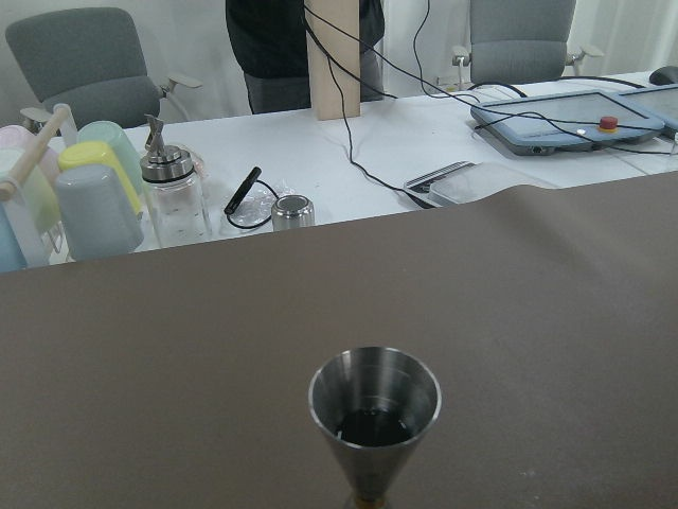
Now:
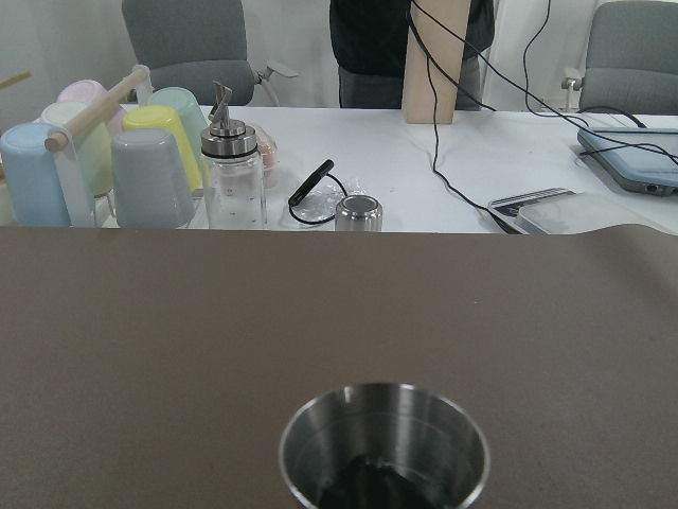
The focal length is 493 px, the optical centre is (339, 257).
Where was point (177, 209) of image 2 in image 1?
[127, 235]
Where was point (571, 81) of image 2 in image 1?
[460, 58]
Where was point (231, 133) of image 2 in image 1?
[168, 158]
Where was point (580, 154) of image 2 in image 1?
[475, 128]
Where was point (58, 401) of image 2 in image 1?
[73, 415]
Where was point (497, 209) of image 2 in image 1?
[412, 188]
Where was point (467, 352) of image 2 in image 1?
[405, 310]
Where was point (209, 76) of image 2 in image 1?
[111, 97]
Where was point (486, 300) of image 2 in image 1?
[414, 267]
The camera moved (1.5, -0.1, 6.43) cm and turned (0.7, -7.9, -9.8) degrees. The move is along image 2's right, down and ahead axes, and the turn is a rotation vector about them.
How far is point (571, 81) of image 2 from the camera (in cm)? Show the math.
Same point in image 1: (460, 58)
Lens distortion: small
Corrected for the turn = (460, 58) rotated by (-0.7, 7.9, 9.8) degrees = (568, 86)
Parallax in y = 86 - 81 = 5 px, too small to triangulate
Depth by eye ≈ 200.5 cm
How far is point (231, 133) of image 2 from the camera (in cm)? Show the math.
Same point in image 1: (168, 158)
Lens distortion: small
Corrected for the turn = (168, 158) rotated by (-0.7, 7.9, 9.8) degrees = (259, 147)
Parallax in x = 259 - 231 = 28 px
Pixels from centre = 259 - 339 = -80 px
Depth = (focal length * move right - pixels from centre * move ahead) / parallax = (493 * 1.5 - (-80) * 6.43) / 28 = (739.5 - (-514.4)) / 28 = 1253.9 / 28 = 44.8 cm
